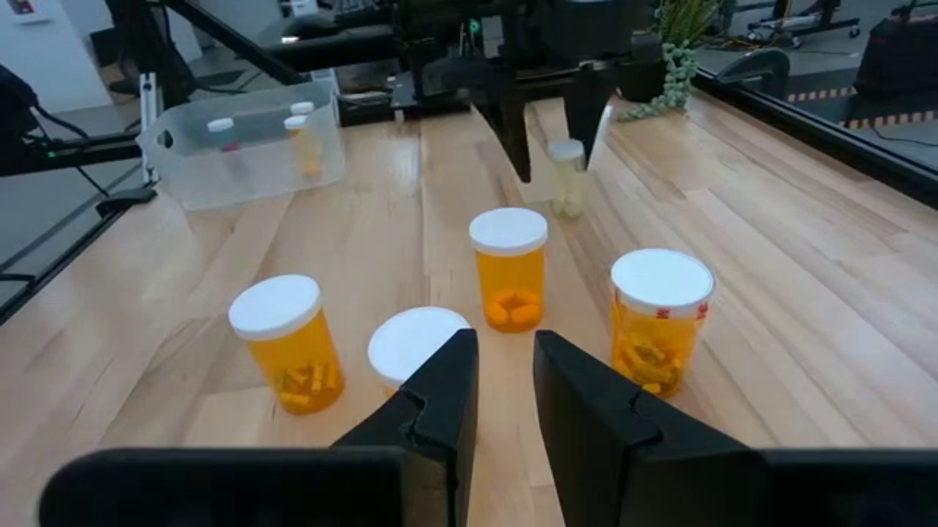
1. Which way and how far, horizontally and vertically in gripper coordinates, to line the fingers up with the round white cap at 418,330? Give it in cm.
3.0 to the left and 4.2 down
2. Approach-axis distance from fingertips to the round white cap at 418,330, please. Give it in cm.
8.7
